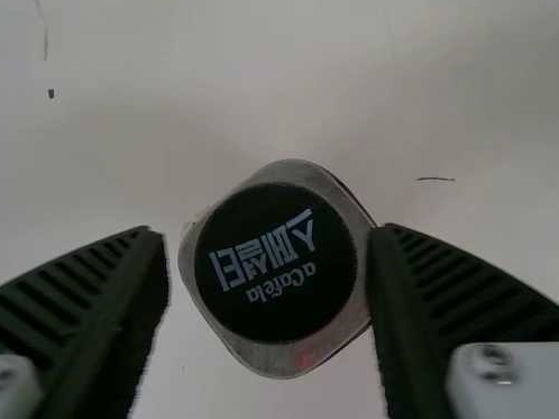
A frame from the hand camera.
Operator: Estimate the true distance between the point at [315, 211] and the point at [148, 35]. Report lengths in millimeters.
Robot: Estimated: 248 millimeters.
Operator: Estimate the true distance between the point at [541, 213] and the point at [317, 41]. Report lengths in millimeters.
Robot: Estimated: 180 millimeters.
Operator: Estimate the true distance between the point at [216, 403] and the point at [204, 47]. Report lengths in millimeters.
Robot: Estimated: 226 millimeters.
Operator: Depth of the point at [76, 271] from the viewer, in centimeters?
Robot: 10.2 centimeters.
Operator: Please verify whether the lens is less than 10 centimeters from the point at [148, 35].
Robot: nope
